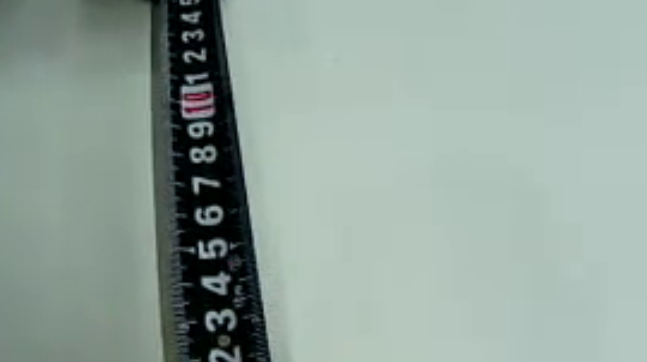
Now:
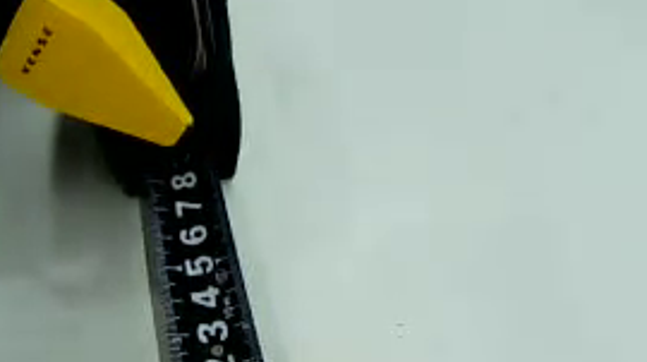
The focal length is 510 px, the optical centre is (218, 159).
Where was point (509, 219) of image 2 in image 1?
[461, 61]
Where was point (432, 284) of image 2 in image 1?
[390, 93]
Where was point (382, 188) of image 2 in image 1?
[354, 22]
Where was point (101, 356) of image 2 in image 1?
[111, 119]
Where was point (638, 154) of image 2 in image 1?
[588, 44]
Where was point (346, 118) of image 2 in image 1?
out of view
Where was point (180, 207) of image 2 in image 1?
[189, 7]
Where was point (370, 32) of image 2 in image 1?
out of view
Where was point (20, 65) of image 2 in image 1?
out of view
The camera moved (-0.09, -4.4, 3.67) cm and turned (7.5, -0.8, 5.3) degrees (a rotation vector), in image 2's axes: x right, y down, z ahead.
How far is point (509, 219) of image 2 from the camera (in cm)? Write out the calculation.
In image 1: (461, 61)
Lens distortion: too large to triangulate
Estimated depth ≈ 15.1 cm
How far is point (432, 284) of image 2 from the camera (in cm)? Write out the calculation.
In image 1: (390, 93)
Lens distortion: too large to triangulate
Estimated depth ≈ 14.1 cm
